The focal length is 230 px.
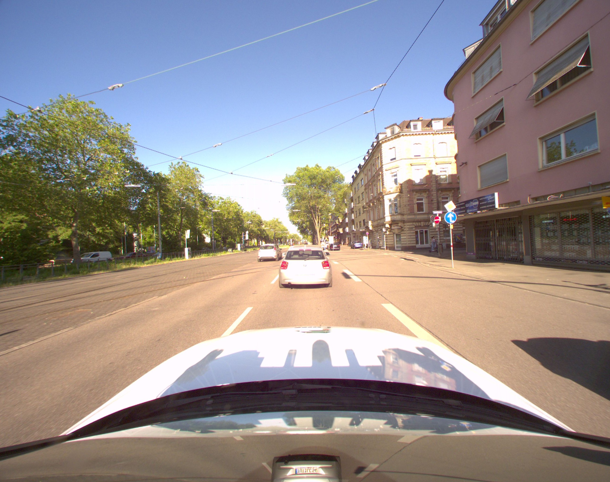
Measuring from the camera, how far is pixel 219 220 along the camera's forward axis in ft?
226

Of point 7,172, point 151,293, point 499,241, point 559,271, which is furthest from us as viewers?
point 7,172

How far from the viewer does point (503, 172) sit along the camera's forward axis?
43.2ft

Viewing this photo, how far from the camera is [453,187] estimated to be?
30.1 meters

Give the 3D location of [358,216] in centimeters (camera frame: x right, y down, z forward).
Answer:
(1131, -532, 5276)

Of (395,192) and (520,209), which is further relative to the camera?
(395,192)

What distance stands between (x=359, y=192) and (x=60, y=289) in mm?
47859

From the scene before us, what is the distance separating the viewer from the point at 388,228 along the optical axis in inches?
1275

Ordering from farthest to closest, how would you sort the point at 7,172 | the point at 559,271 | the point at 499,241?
the point at 7,172
the point at 499,241
the point at 559,271

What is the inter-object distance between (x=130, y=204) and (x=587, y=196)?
43.2 meters

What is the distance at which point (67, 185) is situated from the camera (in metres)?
22.0

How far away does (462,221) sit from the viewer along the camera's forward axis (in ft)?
55.5

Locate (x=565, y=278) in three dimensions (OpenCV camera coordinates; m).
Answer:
(8.72, 1.30, 7.77)

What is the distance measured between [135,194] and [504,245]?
4151 cm

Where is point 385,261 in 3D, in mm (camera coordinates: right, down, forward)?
(5161, 1477, 15515)

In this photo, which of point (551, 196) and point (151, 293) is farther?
point (551, 196)

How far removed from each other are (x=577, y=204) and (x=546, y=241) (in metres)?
2.29

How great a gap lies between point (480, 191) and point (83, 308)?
19643mm

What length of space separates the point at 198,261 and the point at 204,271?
11506 millimetres

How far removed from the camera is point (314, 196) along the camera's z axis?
4481 cm

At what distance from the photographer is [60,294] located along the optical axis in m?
7.94

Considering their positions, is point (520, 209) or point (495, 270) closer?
point (495, 270)

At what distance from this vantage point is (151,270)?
1561 centimetres
